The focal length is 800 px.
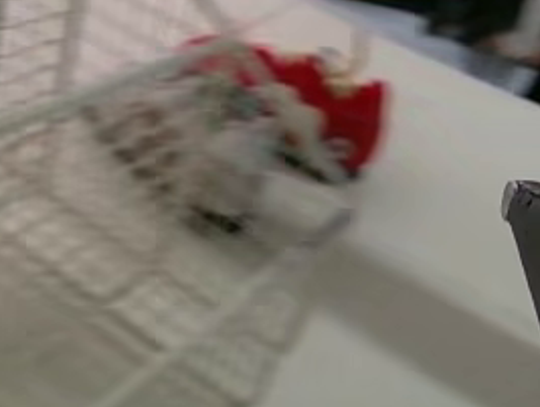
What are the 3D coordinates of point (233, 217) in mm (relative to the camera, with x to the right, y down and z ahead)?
(-21, 7, 439)

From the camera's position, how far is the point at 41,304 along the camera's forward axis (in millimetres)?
348

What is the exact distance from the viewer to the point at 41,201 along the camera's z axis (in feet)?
1.323

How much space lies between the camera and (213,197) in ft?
1.386

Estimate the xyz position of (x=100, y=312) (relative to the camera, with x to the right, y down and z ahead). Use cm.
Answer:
(-7.7, 4.9, 35.7)

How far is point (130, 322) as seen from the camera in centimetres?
35.7

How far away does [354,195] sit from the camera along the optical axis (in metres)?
0.510

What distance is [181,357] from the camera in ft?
1.153

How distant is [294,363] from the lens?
37.2 cm

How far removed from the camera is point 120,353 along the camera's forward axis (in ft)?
1.120

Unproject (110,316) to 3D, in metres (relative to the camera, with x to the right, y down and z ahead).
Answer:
(-0.072, 0.051, 0.357)

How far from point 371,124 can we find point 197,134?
0.414 ft

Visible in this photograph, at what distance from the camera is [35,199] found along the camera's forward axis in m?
0.402

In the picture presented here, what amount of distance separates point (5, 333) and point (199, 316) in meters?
0.091
